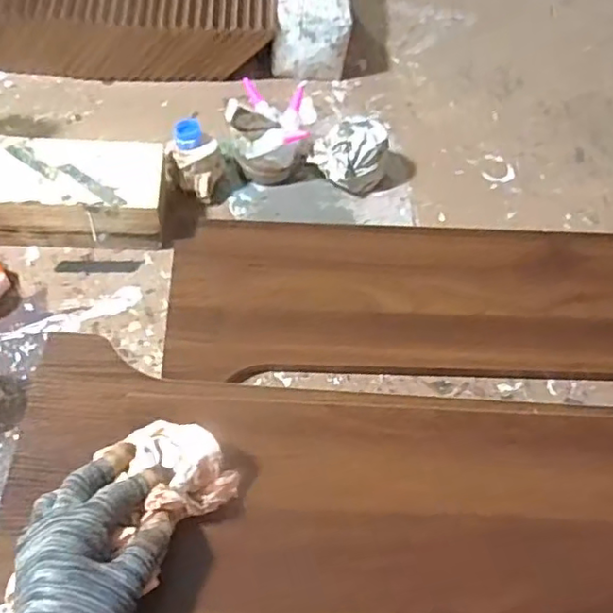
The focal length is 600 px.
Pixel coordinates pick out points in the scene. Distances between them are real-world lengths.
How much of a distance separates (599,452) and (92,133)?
74.9 cm

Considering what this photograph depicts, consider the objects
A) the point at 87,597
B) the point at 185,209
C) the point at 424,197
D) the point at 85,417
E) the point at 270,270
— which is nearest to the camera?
the point at 87,597

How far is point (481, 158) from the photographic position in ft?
3.094

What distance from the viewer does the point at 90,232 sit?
0.723 meters

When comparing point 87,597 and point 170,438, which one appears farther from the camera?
point 170,438

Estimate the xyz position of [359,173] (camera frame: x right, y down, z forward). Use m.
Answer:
(0.064, -0.167, 0.829)

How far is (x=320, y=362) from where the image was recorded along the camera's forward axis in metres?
0.674

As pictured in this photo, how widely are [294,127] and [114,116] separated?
27.3 cm

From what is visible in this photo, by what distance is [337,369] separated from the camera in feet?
2.220

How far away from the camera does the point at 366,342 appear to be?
68.6 centimetres

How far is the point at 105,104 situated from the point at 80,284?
1.063 ft

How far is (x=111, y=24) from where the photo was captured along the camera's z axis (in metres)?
0.871

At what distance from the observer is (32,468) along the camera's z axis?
44.8 centimetres

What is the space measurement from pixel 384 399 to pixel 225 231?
0.333 metres

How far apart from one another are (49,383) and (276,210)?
41.7cm

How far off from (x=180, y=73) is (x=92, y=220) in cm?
34.0

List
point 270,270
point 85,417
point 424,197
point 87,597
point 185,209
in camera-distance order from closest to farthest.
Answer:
point 87,597, point 85,417, point 270,270, point 185,209, point 424,197

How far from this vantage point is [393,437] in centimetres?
49.4

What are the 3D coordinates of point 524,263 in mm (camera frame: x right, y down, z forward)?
(269, -47, 797)

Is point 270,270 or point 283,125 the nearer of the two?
point 270,270

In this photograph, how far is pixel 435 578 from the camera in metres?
0.447

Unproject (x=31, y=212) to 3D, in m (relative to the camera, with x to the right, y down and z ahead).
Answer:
(-0.319, -0.105, 0.689)

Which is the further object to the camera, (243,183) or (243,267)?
(243,183)
